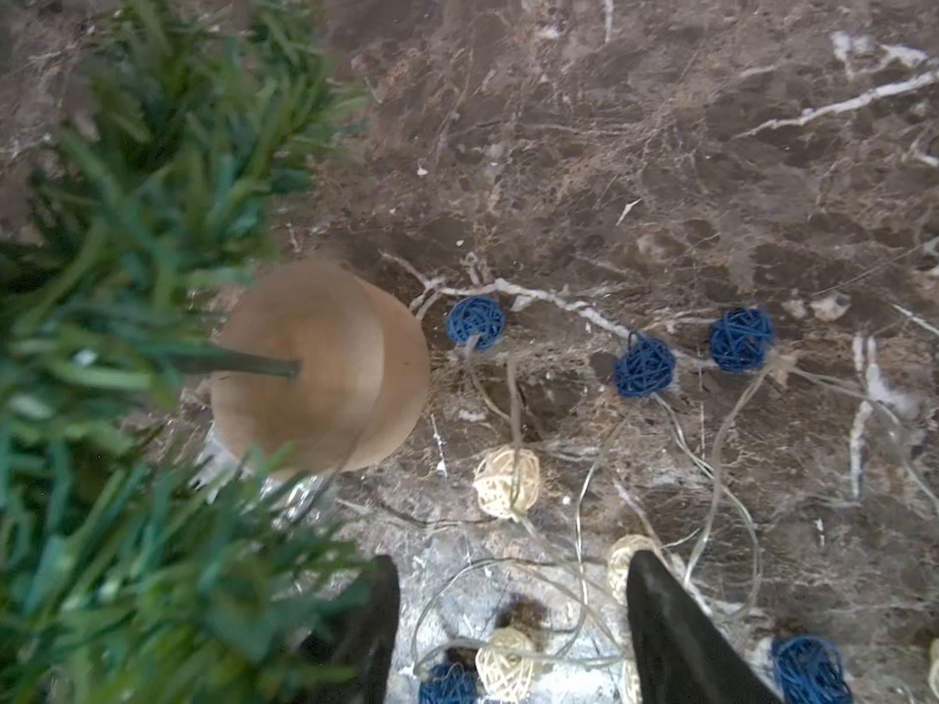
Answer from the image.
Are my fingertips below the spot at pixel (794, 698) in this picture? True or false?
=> False
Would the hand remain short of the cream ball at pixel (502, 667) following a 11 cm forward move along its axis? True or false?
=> False
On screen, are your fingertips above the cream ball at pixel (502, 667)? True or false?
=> True
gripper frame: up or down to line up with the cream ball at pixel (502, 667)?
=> Down
